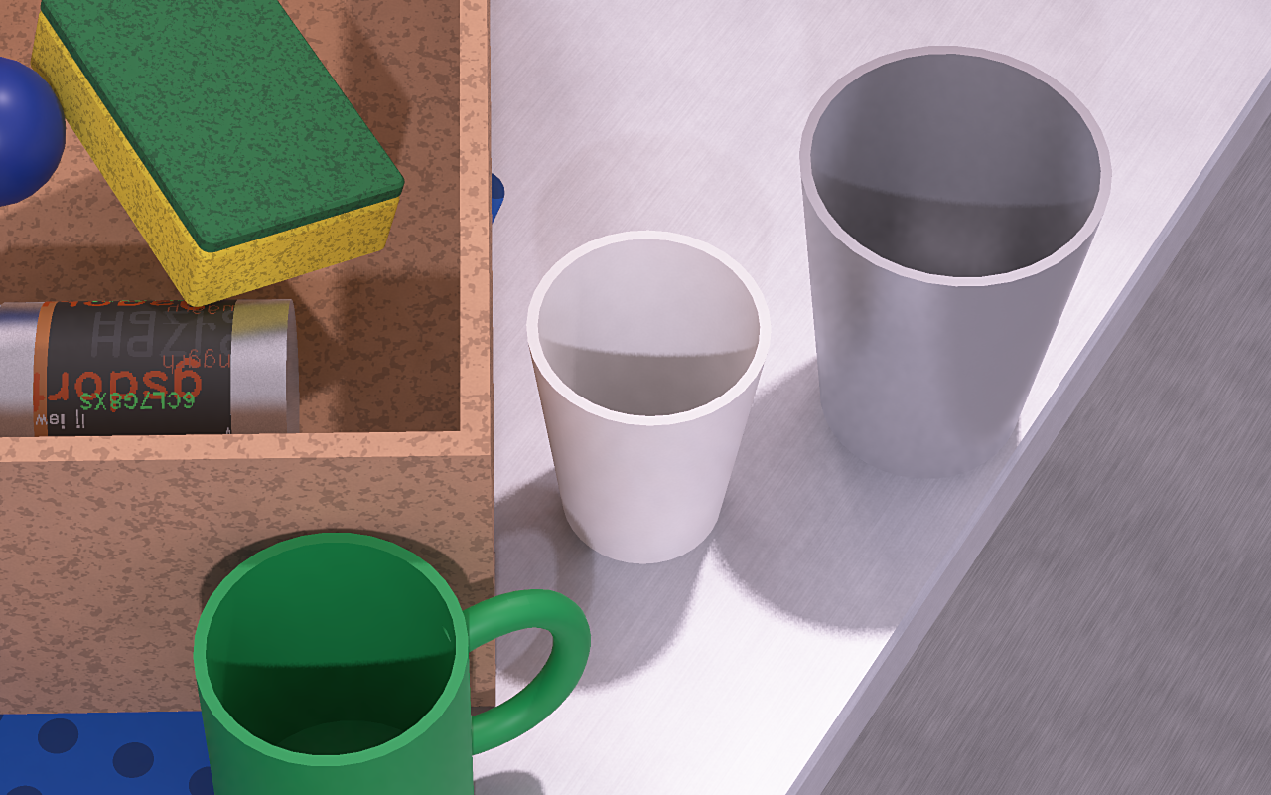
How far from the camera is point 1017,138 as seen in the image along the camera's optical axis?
940 mm

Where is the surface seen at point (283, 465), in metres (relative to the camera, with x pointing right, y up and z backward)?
(-0.086, -0.017, -0.829)

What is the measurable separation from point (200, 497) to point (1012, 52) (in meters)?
0.35

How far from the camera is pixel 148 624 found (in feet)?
2.91

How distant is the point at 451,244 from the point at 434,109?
0.176ft

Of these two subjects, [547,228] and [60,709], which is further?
[547,228]

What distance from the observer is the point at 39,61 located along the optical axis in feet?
3.17

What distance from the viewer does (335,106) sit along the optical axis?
954 millimetres

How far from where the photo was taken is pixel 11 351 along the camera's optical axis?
0.92 metres

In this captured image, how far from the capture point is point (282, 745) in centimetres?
91.2

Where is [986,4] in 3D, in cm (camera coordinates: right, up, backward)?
(11.2, 12.6, -108.2)

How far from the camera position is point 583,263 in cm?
91.7

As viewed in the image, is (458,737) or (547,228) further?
(547,228)

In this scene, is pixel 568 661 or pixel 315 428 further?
pixel 315 428

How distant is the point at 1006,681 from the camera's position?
1.92m

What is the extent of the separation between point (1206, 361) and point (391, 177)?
46.87 inches

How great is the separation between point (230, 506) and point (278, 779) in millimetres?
71
